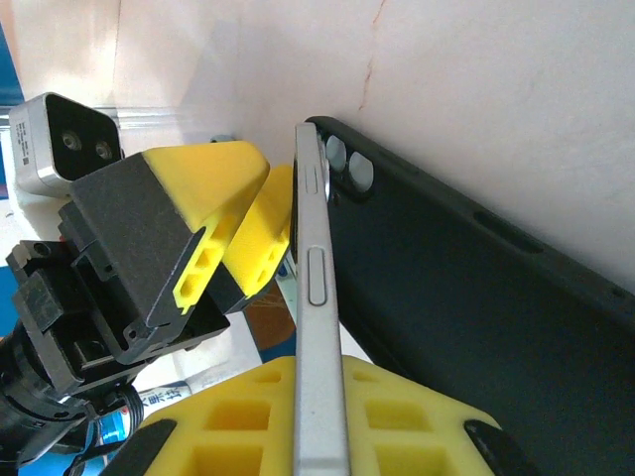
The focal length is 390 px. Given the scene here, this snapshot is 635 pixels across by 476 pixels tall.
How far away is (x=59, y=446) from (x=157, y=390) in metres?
0.360

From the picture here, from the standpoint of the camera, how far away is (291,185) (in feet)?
0.600

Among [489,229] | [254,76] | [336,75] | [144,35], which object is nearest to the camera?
[489,229]

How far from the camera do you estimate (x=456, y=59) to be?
0.108 metres

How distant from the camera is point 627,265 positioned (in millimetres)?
83

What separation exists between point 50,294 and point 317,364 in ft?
0.367

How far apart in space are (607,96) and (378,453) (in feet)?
0.273

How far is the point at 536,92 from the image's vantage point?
0.092 m

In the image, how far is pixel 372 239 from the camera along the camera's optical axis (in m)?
0.130

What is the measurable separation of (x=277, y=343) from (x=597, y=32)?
0.647 ft

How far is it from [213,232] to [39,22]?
523 millimetres

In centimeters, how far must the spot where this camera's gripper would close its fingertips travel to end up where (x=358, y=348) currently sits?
8.5

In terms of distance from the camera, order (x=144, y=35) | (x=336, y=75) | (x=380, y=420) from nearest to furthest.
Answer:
(x=380, y=420) < (x=336, y=75) < (x=144, y=35)

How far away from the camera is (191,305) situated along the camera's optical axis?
0.147 m

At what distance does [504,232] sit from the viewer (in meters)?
0.092

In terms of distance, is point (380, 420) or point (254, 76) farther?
point (254, 76)

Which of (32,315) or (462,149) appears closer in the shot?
(462,149)

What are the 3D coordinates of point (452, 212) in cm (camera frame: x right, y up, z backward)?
(3.5, 0.6, -9.9)

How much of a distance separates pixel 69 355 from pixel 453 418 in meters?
0.126

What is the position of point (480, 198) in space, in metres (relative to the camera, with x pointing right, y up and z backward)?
(0.047, 0.011, -0.110)

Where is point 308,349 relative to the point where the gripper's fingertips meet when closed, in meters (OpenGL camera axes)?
(-0.003, 0.014, 0.025)

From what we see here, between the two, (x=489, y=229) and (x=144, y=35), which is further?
(x=144, y=35)

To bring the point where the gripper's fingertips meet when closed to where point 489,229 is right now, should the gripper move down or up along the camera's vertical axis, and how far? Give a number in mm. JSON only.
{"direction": "up", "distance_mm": 36}

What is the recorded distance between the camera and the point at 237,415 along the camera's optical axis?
73 mm

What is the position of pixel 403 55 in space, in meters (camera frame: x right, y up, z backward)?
(0.028, 0.058, -0.123)

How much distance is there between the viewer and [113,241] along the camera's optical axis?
0.428 ft

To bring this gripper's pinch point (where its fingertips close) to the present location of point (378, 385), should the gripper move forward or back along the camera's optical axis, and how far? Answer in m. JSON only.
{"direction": "back", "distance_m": 0.018}
